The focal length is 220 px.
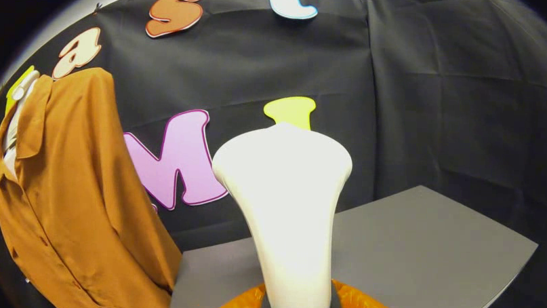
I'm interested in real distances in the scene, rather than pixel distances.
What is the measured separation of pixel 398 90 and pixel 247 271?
33.62 inches

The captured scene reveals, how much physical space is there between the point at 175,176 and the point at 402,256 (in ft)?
2.085

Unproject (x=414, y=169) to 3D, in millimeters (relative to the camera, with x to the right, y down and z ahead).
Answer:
(542, 51, 736)

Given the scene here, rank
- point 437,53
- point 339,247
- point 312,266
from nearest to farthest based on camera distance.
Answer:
point 312,266
point 339,247
point 437,53

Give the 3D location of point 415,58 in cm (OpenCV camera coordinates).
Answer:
(50.9, -45.1, 64.5)

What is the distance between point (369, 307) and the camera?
3.11 inches

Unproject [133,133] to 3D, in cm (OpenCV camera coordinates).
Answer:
(-42.8, -9.0, 58.3)

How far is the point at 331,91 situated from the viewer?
2.511 feet

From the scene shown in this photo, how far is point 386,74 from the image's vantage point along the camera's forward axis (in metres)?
0.768

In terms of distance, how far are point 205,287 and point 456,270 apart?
33.3 centimetres

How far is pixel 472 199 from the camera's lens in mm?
503

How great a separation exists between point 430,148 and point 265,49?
0.701 meters

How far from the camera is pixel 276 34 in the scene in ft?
2.213

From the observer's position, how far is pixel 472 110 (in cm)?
48.5

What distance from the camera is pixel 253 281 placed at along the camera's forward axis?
24.8 centimetres

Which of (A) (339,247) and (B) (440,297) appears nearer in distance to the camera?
(B) (440,297)

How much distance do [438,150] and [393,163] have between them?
21.4 cm

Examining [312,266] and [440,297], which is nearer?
[312,266]

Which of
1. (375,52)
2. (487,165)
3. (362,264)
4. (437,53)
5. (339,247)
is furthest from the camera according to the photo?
(375,52)

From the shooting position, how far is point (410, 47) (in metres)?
0.654

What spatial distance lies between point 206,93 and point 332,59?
470 millimetres

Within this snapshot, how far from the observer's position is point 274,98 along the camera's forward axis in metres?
0.707

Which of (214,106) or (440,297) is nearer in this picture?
(440,297)
